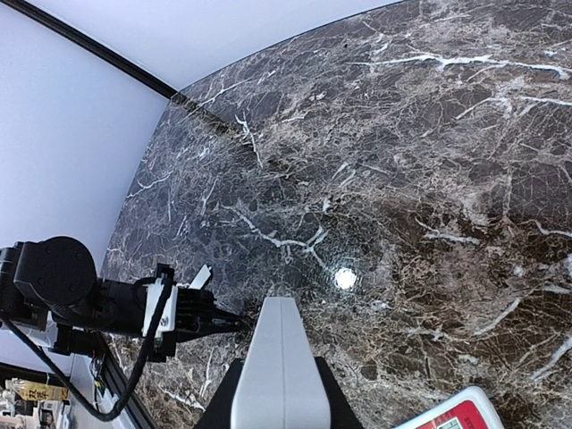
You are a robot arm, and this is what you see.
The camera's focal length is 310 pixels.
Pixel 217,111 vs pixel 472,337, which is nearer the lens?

Pixel 472,337.

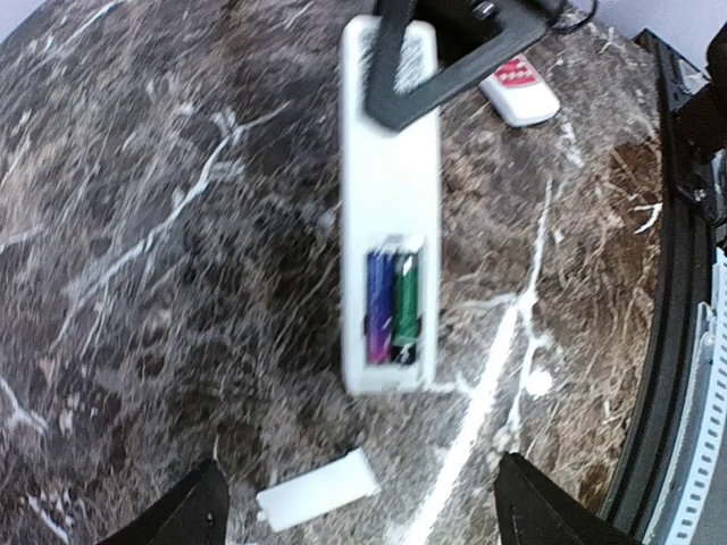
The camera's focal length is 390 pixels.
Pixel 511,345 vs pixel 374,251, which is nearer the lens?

Pixel 374,251.

